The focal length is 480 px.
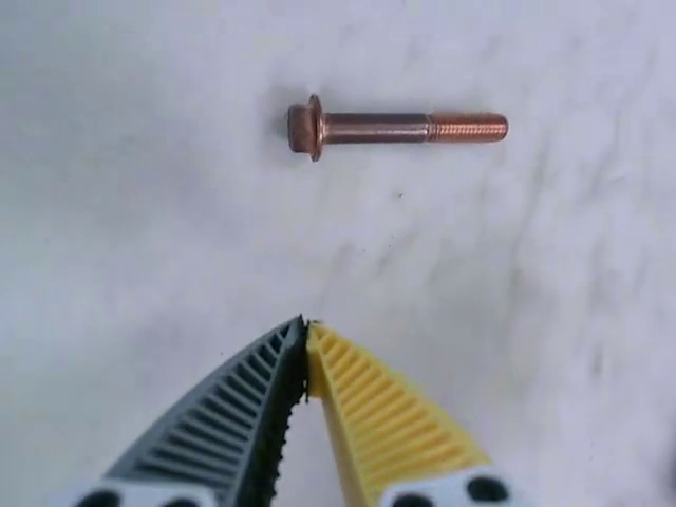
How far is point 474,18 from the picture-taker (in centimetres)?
17.3

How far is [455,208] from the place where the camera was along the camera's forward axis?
0.185 meters

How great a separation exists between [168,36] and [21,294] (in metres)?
0.103

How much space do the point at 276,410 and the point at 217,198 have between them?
95 millimetres

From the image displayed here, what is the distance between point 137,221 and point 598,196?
0.177 m

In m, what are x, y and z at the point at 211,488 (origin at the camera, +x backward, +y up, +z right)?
(-0.078, -0.038, -0.021)

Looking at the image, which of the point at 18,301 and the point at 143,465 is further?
the point at 18,301

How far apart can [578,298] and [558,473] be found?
0.270ft

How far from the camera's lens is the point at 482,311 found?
0.195 metres

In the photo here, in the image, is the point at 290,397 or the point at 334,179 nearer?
the point at 290,397

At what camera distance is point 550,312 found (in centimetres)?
20.0

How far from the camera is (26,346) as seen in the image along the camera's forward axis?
17.2 cm

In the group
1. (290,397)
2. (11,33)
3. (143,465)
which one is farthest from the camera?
(11,33)

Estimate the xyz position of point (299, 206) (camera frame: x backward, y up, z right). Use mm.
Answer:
(-176, 18, -15)

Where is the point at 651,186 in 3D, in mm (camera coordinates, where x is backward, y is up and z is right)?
(-195, 28, 127)

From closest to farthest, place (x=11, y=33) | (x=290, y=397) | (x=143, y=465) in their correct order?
(x=143, y=465) → (x=290, y=397) → (x=11, y=33)

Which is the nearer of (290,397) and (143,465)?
(143,465)

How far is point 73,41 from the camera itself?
0.156 m

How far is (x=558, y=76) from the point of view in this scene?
0.181m

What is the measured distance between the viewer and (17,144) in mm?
159

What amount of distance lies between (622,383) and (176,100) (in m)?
0.217

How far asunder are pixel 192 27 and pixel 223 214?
2.49 inches

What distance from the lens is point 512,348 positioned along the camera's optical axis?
20.0cm
